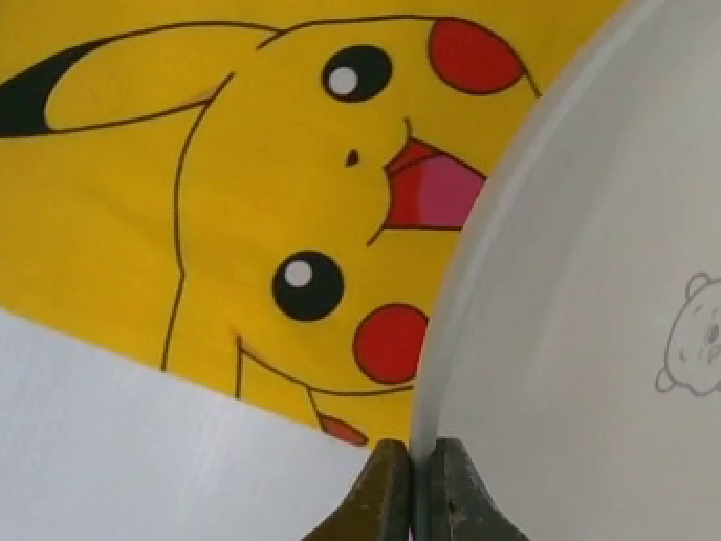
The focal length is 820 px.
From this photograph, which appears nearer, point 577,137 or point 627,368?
point 577,137

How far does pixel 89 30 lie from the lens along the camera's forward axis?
1.097 feet

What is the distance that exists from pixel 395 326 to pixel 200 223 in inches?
3.54

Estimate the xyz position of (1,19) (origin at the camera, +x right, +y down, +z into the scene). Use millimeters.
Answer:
(-136, -95, 334)

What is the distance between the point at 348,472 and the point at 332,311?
0.07 metres

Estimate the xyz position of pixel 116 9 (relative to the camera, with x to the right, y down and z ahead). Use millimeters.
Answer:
(-93, -99, 333)

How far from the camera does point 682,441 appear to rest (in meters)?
0.18

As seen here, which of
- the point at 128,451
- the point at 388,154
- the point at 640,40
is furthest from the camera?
the point at 128,451

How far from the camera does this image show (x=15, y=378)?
354 mm

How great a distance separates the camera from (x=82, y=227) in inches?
13.55

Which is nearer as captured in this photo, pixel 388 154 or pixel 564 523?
pixel 564 523

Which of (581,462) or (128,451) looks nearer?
(581,462)

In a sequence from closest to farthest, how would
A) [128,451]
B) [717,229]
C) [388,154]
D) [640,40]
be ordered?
[640,40]
[717,229]
[388,154]
[128,451]

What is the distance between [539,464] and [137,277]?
22.1cm

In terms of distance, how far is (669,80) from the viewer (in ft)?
0.48

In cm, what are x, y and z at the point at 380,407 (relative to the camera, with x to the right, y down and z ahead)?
(0.9, 6.0, 35.3)

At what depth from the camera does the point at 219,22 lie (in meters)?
0.33

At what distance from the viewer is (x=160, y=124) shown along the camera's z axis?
33.8 centimetres

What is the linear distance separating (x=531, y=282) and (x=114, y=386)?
0.25 meters

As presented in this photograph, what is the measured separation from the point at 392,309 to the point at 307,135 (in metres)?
0.08

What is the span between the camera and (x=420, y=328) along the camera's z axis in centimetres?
34.9

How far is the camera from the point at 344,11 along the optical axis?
33.2 cm
